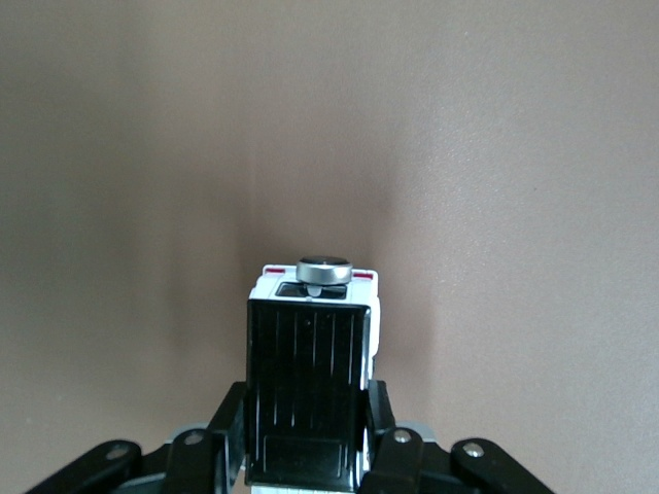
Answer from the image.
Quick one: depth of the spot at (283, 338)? 0.136 meters.
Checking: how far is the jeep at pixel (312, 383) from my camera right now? 0.137 meters.
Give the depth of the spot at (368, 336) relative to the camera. 0.136 meters.
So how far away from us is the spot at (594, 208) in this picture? 0.164 meters.
